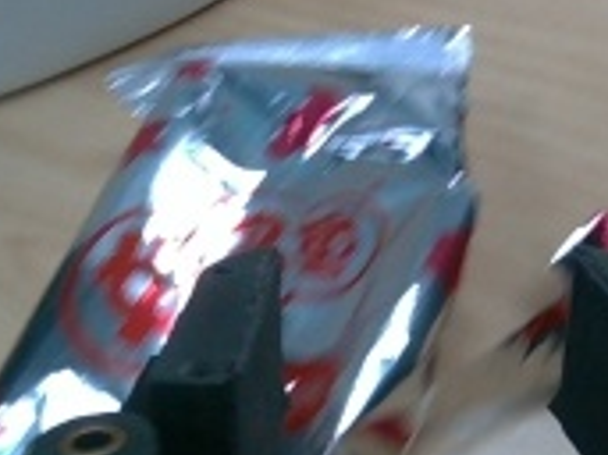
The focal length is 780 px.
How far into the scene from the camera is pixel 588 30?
0.22m

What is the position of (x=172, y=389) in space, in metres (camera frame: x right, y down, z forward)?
(-0.012, 0.015, 0.072)

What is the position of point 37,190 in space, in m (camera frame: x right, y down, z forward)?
(-0.073, -0.010, 0.220)

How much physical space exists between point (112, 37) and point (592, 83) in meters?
0.15

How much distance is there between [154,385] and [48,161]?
6.68 inches

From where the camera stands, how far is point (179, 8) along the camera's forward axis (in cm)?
25.7

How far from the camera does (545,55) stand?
0.22 metres

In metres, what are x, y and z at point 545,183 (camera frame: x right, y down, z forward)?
(0.061, -0.011, 0.190)

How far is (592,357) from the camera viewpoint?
91 mm

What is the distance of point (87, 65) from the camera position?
25.5 cm

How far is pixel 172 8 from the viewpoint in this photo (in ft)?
0.84

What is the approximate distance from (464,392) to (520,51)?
112mm

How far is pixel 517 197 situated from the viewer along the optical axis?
18.9 centimetres

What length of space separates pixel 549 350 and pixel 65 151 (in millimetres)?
147

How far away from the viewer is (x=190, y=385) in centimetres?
7.2

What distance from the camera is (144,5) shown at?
0.25 meters

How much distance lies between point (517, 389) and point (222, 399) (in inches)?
3.95
